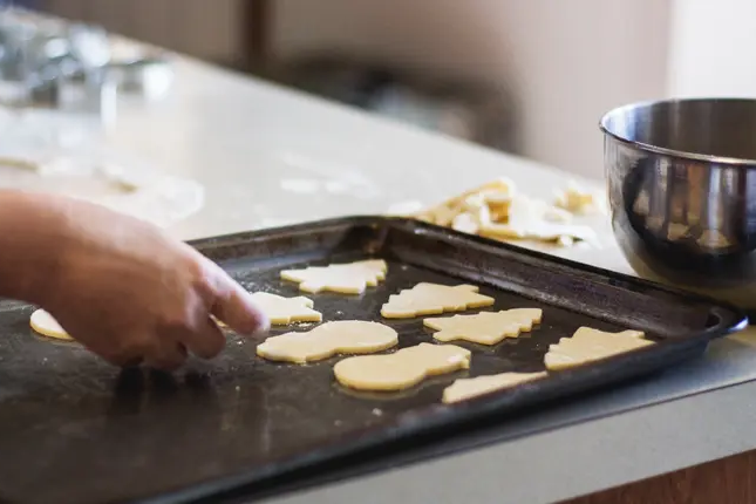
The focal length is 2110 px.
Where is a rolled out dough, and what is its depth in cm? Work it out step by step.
Pixel: (401, 367)
Opposite edges: (335, 378), (470, 355)
Size in the image = √((470 - 335)² + (378 - 355)²) = 137 px
Actual size ≈ 7.1 cm
Depth = focal length × actual size / size in the image = 2110 × 7.1 / 137 = 109.4 cm
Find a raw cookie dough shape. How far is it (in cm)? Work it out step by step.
Pixel: (328, 341)
Opposite edges: (256, 351), (396, 333)
Size in the image = √((396 - 256)² + (351 - 333)²) = 141 px
Actual size ≈ 7.6 cm
Depth = focal length × actual size / size in the image = 2110 × 7.6 / 141 = 113.7 cm
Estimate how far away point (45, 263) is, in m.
1.04
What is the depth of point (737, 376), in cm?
111.1
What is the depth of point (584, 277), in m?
1.21
